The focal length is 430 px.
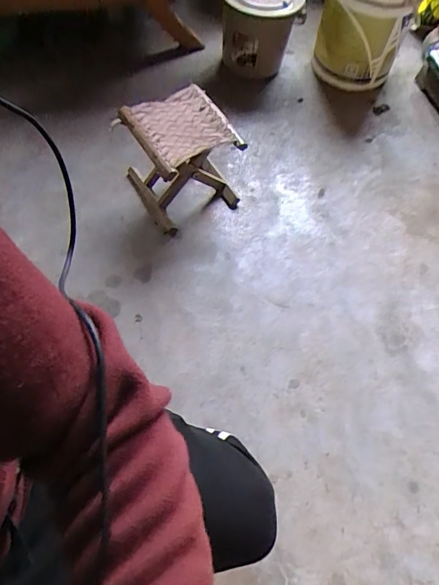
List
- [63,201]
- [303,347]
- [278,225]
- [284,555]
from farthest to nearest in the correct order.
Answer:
[63,201], [278,225], [303,347], [284,555]

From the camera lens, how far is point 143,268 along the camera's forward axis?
1.078 metres

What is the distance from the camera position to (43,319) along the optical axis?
10.22 inches

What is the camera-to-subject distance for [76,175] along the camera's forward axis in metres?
1.176

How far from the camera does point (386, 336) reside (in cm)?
100.4

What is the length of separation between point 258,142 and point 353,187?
0.303 meters

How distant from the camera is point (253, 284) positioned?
41.63 inches

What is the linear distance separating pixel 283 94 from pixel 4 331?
134.6 cm

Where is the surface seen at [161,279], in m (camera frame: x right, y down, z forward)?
(-0.141, -0.032, 1.056)

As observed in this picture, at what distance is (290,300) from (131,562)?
2.725ft

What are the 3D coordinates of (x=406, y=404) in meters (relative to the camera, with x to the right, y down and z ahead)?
(0.406, 0.244, 0.933)

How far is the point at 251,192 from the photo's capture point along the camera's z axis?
119.0 cm

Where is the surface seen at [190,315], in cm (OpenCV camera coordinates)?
(-6.6, 5.3, 98.9)

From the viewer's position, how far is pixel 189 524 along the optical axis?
27.6 centimetres

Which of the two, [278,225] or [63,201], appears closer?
[278,225]

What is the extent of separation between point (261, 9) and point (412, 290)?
87.3 cm

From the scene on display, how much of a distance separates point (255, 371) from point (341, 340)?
216mm

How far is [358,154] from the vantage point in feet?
4.290

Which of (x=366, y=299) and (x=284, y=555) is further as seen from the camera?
(x=366, y=299)

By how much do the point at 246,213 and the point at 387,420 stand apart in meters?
0.613

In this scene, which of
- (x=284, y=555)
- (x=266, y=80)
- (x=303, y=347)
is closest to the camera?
(x=284, y=555)

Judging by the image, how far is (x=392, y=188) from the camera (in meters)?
1.248

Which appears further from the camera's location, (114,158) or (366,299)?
(114,158)
